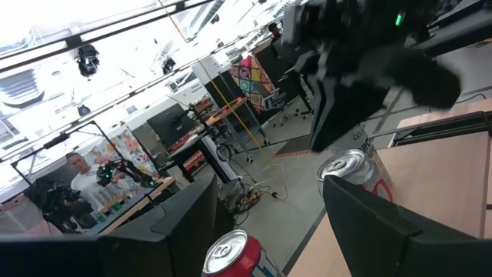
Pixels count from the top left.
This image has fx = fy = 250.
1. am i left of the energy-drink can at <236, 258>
No.
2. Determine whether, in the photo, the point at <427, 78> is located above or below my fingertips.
Above.
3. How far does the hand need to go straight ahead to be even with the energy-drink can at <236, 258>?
~78 millimetres.
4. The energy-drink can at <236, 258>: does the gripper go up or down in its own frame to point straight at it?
Down.
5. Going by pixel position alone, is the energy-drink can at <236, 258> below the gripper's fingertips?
Yes.
